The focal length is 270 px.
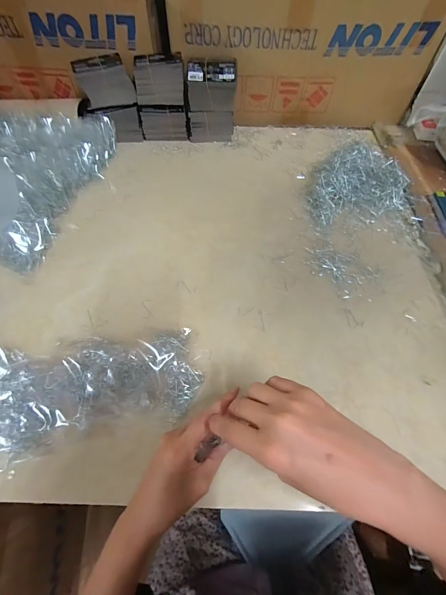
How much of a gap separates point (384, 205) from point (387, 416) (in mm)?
404

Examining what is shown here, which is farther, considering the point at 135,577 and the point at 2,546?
the point at 2,546

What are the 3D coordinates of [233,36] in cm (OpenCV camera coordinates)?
(2.1, -53.6, 56.0)

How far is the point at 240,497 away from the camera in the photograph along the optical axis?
29.5 centimetres

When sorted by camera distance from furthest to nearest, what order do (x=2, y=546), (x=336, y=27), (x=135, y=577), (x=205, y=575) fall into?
(x=336, y=27), (x=2, y=546), (x=205, y=575), (x=135, y=577)

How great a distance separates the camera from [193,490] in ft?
0.844

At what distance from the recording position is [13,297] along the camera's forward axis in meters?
0.419

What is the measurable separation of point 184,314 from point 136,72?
0.522 metres

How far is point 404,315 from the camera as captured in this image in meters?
0.428

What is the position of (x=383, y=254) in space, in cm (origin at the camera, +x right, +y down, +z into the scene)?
(28.9, -7.6, 48.9)

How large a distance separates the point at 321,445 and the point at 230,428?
0.221ft

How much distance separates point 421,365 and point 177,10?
0.786 m

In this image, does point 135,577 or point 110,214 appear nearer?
point 135,577

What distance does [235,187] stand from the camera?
564 millimetres

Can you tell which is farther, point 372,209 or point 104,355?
point 372,209

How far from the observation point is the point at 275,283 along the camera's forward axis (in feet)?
1.463

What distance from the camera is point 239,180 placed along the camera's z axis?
0.575 metres

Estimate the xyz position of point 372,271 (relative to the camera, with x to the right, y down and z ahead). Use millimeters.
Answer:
(258, -45, 469)

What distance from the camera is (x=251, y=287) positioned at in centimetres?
44.0

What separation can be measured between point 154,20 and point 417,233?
680 millimetres

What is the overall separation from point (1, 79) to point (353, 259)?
0.875m

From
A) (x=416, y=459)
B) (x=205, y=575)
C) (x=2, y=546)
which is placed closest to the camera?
(x=416, y=459)

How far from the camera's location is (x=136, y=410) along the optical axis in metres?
0.323
